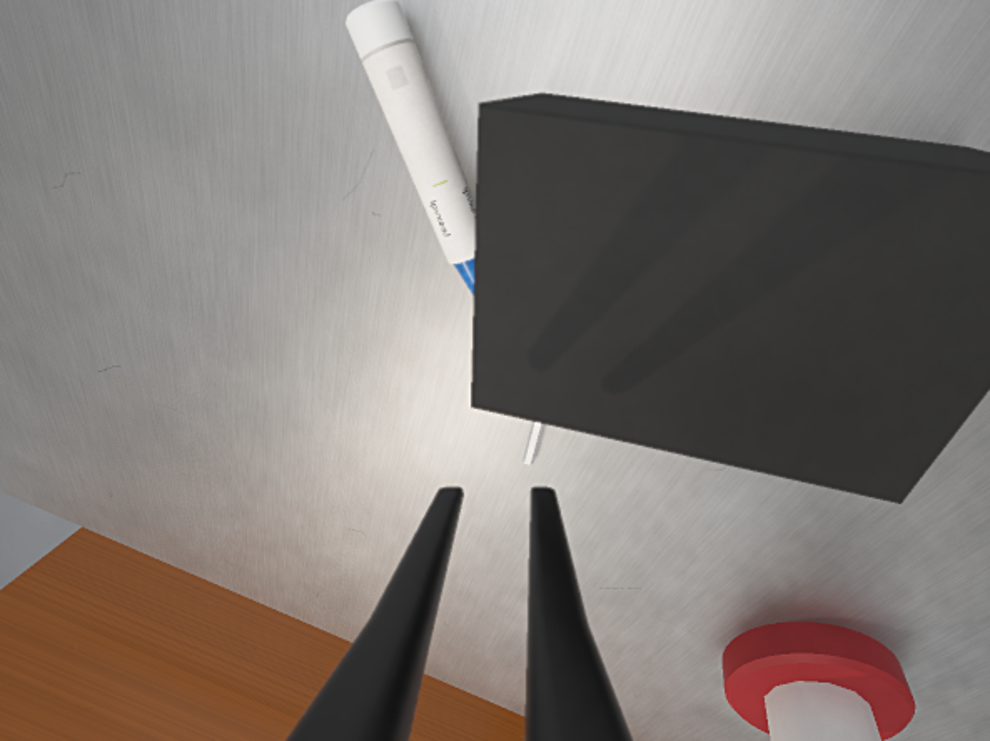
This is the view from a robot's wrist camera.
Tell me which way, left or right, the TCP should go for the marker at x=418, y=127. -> left
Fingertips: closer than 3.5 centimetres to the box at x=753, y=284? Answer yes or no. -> no
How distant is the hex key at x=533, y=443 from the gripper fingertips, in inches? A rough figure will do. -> roughly 4 inches
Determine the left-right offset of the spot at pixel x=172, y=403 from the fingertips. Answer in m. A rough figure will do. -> 0.20 metres left
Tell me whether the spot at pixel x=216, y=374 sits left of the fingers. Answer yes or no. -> yes
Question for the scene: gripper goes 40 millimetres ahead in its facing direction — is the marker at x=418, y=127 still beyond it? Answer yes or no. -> yes
